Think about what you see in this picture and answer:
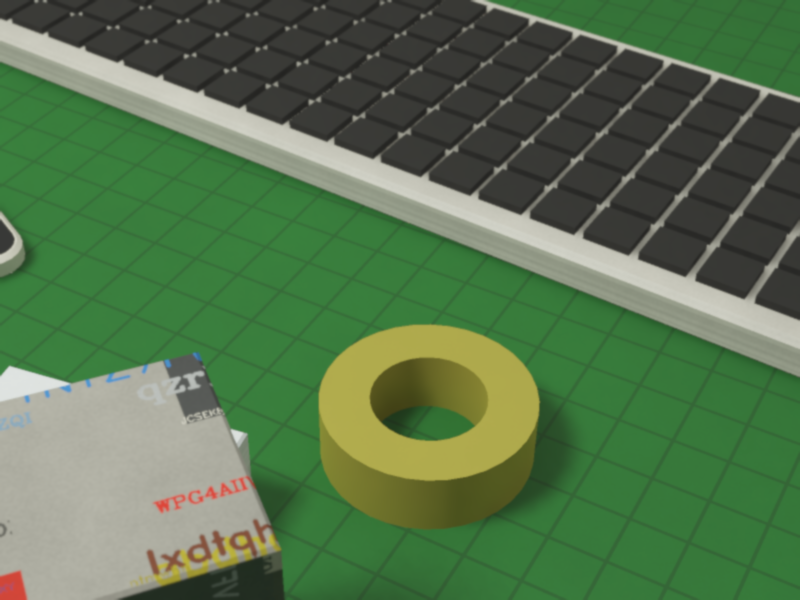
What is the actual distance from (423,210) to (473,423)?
0.090 m

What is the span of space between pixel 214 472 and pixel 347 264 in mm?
192

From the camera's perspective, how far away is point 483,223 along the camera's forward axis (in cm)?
43.3

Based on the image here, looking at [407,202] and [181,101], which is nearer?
[407,202]

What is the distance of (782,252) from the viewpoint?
421 mm

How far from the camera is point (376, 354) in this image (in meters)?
0.376

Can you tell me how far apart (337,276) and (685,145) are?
0.129 metres

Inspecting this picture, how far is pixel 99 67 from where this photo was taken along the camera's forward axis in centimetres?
50.1

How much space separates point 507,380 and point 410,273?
2.99 inches

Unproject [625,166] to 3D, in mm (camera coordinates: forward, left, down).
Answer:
(451, -75, -45)

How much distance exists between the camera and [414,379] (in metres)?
0.380

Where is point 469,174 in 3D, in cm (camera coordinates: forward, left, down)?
(44.6, -2.3, -4.1)

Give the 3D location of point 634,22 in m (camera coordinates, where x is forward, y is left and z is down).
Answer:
(0.560, -0.097, -0.115)

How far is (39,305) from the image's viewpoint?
1.375 feet

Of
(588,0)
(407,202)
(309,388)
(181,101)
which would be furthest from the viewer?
(588,0)

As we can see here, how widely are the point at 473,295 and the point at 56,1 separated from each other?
224 millimetres

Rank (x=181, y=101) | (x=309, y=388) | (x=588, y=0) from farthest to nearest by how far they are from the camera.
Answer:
(x=588, y=0), (x=181, y=101), (x=309, y=388)

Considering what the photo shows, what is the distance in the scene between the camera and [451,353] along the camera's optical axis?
37.7 centimetres

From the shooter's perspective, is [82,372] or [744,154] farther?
[744,154]

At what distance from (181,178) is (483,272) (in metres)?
0.115

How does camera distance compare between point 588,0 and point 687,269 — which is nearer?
point 687,269

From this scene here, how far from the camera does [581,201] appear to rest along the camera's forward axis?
436 millimetres

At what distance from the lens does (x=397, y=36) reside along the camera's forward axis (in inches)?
20.51
